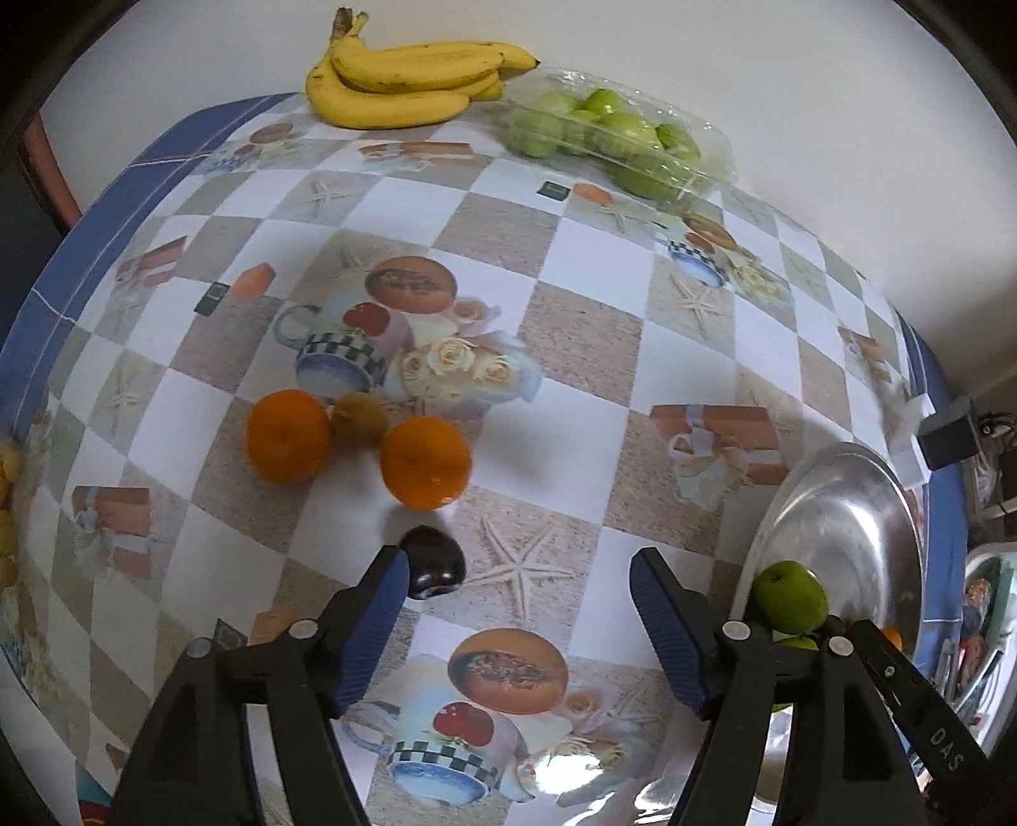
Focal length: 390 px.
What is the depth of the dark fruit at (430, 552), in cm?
15.2
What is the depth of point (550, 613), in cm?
15.8
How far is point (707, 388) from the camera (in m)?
0.203
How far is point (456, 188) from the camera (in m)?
0.223
